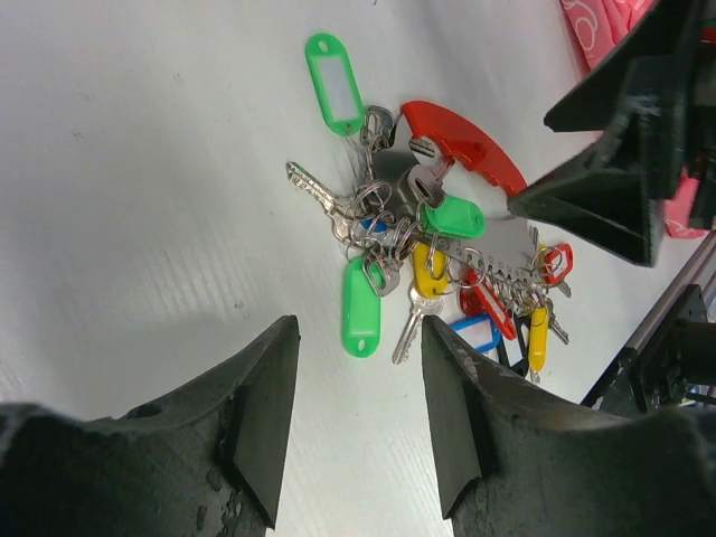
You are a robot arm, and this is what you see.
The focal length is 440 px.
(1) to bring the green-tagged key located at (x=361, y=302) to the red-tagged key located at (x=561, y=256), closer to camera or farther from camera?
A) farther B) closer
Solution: A)
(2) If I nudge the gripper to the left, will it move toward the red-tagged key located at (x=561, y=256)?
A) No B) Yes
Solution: A)
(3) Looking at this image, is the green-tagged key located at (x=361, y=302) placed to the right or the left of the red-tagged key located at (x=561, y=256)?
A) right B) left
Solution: B)
